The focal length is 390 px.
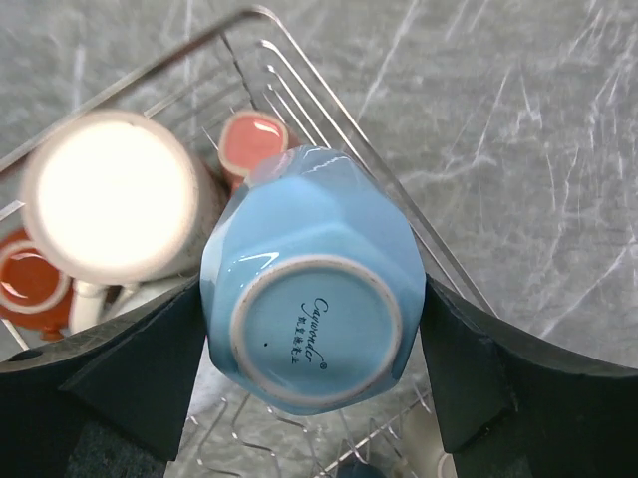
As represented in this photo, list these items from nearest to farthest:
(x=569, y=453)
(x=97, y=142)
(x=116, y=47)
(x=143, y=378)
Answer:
1. (x=569, y=453)
2. (x=143, y=378)
3. (x=97, y=142)
4. (x=116, y=47)

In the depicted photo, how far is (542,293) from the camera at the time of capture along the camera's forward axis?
0.37 m

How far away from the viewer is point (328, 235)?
104 mm

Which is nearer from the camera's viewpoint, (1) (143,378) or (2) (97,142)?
(1) (143,378)

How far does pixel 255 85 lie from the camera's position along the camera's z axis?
367mm

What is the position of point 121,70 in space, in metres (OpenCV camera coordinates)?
(-0.191, -0.155, 0.361)

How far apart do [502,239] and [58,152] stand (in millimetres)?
360

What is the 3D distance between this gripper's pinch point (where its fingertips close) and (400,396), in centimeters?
26.2

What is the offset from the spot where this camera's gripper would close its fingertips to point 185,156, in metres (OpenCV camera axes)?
(-0.076, -0.065, 0.077)

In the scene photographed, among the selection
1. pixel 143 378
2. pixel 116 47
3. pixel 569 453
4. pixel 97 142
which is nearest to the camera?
pixel 569 453

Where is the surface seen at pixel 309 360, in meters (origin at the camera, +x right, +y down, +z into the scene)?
(-0.005, 0.035, 0.110)

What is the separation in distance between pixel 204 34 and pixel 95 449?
1.217 ft

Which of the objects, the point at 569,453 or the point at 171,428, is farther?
the point at 171,428

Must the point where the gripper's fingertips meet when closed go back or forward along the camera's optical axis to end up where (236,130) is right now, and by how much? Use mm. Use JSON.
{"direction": "forward", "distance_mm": 100}

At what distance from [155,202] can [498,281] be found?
30.8 cm

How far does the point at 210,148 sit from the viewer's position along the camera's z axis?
14.30 inches

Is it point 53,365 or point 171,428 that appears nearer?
point 53,365

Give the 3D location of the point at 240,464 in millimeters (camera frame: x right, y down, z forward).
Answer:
(-78, 208, 354)

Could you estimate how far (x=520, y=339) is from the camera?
0.09m

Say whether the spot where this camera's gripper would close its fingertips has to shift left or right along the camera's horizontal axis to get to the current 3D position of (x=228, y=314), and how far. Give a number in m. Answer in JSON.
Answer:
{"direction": "left", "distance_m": 0.021}

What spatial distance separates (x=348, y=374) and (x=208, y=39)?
0.35 meters

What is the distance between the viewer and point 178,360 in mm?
118

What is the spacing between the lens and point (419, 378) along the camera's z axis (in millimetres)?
365

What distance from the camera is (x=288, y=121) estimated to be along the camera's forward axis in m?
0.37

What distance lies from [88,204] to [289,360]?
177 mm

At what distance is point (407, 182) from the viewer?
37.2 centimetres

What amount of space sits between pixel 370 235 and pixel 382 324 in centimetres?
2.5
